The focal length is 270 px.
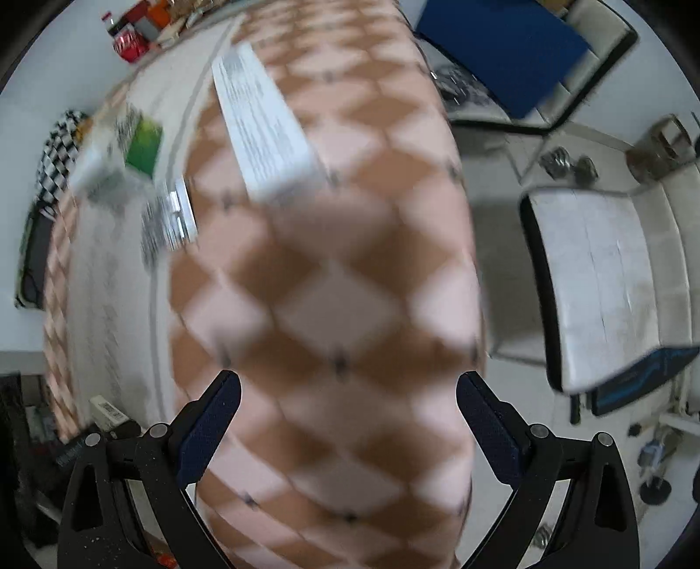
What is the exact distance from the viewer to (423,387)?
139 millimetres

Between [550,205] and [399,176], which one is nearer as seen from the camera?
[399,176]

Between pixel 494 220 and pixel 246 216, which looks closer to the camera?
pixel 246 216

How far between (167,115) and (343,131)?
23.2cm

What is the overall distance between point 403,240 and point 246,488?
0.677 feet

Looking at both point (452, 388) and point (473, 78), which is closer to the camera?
point (452, 388)

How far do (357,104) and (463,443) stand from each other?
234mm

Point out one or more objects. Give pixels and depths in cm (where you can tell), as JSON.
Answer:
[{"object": "red can", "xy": [127, 43]}, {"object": "white chair", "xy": [608, 280]}, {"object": "pink-and-brown checked tabletop", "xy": [341, 306], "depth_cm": 15.0}, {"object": "long white box", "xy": [262, 118]}]

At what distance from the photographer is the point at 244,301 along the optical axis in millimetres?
161

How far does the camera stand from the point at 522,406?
2.462ft

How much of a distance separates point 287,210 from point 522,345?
0.914 meters

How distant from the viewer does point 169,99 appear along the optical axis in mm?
212

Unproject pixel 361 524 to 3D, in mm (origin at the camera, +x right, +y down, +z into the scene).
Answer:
(9, 161, 138)

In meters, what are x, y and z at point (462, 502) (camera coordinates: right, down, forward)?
(0.074, 0.136, 0.126)

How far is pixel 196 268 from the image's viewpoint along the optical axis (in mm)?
172

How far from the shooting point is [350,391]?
146 mm

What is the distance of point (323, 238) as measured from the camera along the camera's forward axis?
0.154 m

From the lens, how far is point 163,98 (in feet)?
0.711
